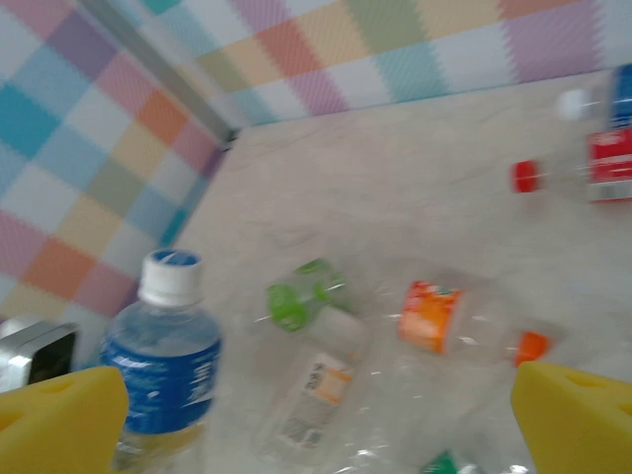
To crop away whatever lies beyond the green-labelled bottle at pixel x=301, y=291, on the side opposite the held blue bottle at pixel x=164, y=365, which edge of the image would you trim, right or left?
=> Right.
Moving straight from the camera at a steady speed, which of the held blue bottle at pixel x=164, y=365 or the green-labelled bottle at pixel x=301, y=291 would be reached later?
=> The green-labelled bottle.
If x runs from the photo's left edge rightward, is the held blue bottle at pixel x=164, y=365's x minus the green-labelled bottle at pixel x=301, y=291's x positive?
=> No.
